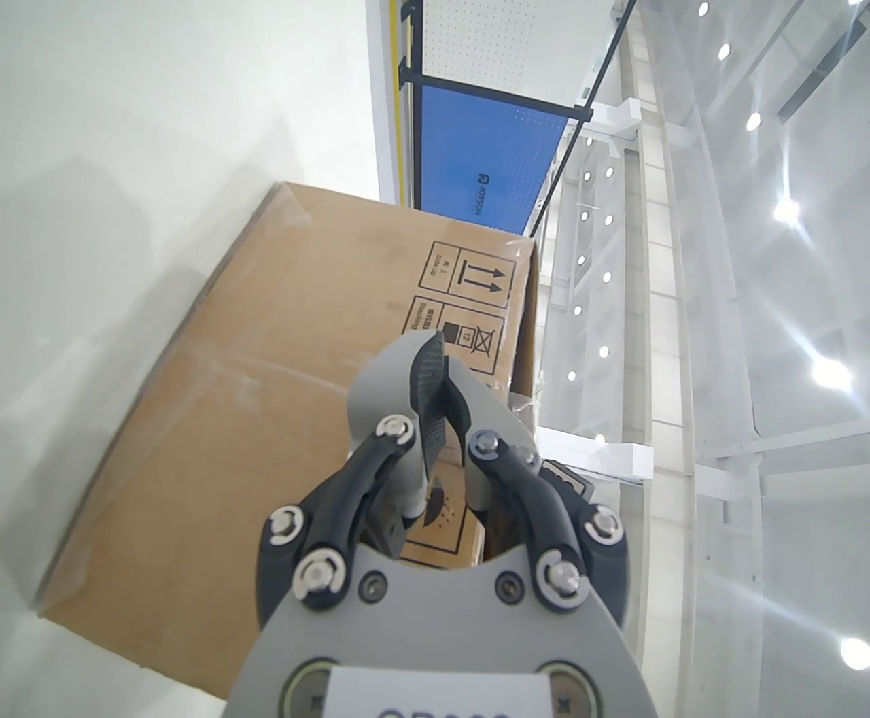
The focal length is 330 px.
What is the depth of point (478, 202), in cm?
259.6
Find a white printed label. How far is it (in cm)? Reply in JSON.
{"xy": [357, 691], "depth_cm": 4.4}
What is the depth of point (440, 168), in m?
2.439
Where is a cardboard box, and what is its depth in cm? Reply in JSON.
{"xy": [236, 422], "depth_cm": 13.5}
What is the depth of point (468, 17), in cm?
160.0
